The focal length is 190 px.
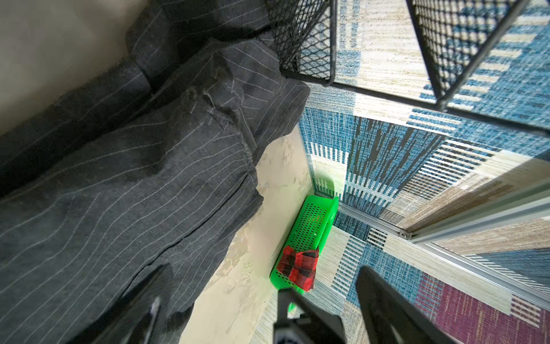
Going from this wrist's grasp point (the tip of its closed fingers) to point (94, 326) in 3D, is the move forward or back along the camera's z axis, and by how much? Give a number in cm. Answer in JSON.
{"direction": "back", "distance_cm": 3.3}

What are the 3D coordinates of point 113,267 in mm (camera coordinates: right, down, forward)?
(-106, 67, 135)

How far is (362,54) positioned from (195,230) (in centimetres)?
28.9

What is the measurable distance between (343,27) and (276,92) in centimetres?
11.6

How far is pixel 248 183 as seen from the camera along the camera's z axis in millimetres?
211

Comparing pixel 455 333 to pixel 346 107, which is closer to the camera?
pixel 346 107

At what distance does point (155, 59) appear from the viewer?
13.2 centimetres

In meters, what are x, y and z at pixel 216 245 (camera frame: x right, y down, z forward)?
(-0.053, 0.083, 0.214)

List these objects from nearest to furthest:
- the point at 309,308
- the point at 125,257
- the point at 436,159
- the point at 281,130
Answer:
the point at 125,257, the point at 309,308, the point at 281,130, the point at 436,159

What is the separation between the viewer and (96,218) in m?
0.109

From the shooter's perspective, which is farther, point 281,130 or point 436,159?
point 436,159

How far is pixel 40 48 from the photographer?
0.101 meters

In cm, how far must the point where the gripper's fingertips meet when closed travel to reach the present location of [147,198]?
8.7

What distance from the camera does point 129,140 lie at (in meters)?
0.110

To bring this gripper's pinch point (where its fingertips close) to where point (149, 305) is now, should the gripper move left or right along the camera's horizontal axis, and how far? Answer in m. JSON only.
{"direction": "left", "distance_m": 0.043}

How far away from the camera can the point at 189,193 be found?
153 millimetres

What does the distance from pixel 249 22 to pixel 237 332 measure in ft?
2.238

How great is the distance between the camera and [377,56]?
0.252 metres

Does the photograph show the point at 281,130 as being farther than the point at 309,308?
Yes

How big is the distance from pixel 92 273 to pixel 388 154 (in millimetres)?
486

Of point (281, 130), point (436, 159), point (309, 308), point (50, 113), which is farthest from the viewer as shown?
point (436, 159)

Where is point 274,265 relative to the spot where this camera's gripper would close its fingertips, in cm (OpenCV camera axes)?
(3.5, 25.6, 54.4)

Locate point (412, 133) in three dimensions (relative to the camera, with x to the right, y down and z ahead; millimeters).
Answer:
(258, -54, 331)

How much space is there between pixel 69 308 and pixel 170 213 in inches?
3.03

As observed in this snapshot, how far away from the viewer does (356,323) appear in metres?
0.682

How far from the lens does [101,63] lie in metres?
0.123

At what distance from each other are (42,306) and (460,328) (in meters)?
0.971
